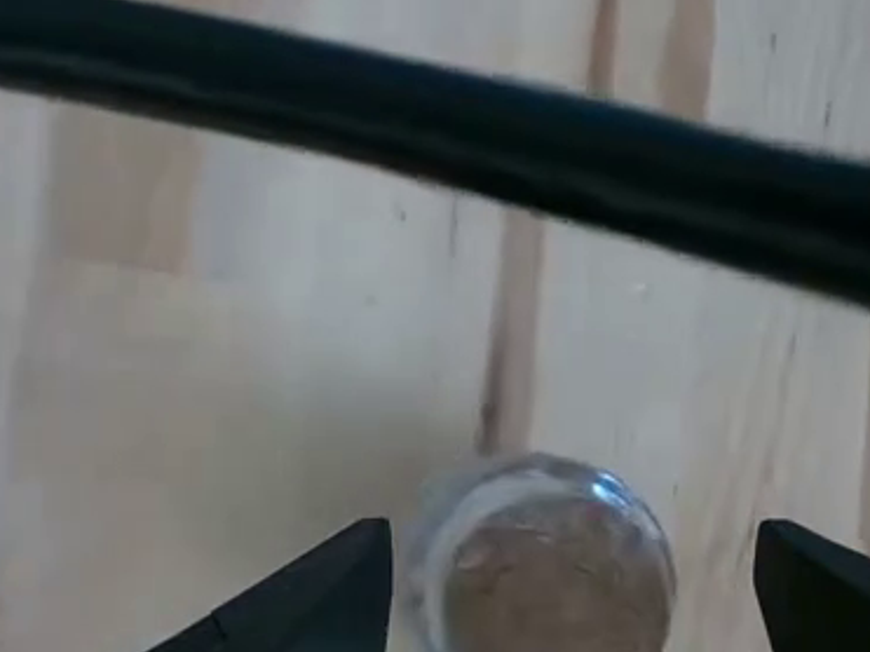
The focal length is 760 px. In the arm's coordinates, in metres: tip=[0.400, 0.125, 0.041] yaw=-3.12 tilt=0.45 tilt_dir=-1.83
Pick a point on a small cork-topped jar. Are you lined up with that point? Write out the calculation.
Small cork-topped jar: at (542, 571)
Spot straight below the gripper: (578, 551)
Gap right in the picture: about -0.007 m
Gap up in the picture: about -0.002 m
Picture right, in the arm's axes = (cos(yaw), sin(yaw)) = (cos(-3.12), sin(-3.12)) = (-1.000, -0.022)
Picture up, in the arm's axes = (-sin(yaw), cos(yaw)) = (0.022, -1.000)
Move = gap right * picture right + gap up * picture up = -0.007 * (-1.000, -0.022) + (-0.002) * (0.022, -1.000) = (0.007, 0.002) m
New position = tip + move = (0.400, 0.125) + (0.007, 0.002) = (0.407, 0.127) m
Length of the move = sqrt(0.007^2 + 0.002^2) = 0.007 m
Lined up (within 0.02 m)? 0.007 < 0.02, so yes
